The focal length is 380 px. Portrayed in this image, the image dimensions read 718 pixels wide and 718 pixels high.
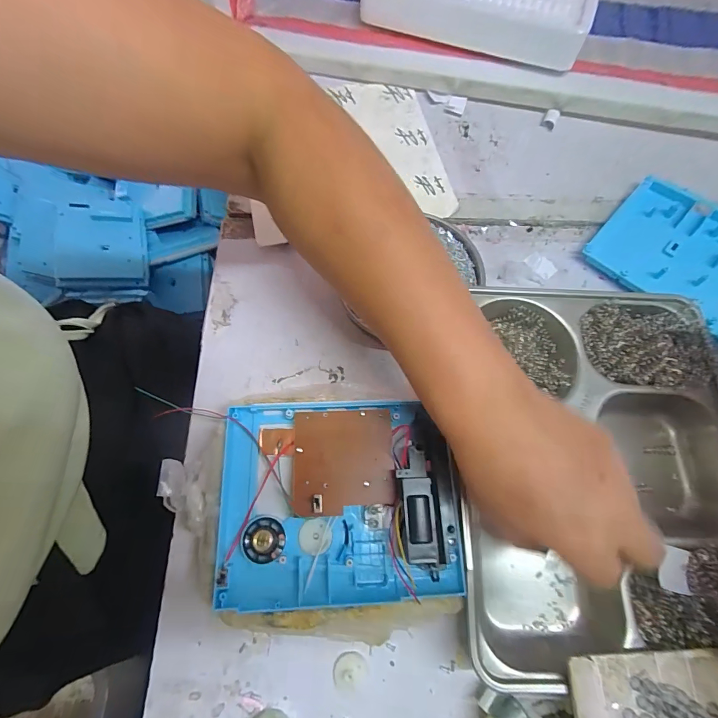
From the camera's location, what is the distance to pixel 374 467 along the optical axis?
0.909 feet

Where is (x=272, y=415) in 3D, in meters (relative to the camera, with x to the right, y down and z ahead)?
(-0.066, 0.044, 0.294)

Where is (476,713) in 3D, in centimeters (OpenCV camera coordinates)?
(8.0, 24.2, 26.1)

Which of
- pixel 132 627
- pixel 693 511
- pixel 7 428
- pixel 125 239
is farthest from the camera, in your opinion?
pixel 125 239

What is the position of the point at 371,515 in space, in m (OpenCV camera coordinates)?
(0.009, 0.111, 0.271)

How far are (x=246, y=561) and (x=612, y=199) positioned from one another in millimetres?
485

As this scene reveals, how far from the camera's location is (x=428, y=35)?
437mm

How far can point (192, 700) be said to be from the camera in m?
0.259

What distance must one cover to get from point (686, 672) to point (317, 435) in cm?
27.3

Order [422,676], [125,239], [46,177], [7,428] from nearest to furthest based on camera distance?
[7,428] → [422,676] → [125,239] → [46,177]

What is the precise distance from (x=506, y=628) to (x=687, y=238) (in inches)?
15.67

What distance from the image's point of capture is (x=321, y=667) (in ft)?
0.883

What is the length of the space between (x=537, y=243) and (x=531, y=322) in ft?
0.355

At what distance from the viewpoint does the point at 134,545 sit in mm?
345

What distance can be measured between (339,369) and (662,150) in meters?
0.442

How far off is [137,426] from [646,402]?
468 millimetres

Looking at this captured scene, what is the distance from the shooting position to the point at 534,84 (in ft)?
1.420

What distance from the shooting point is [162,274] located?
717 millimetres

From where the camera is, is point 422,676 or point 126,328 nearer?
point 422,676

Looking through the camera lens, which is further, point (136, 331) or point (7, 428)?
point (136, 331)

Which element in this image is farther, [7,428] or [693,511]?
[693,511]

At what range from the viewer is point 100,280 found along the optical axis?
2.066ft

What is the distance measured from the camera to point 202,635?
270 mm
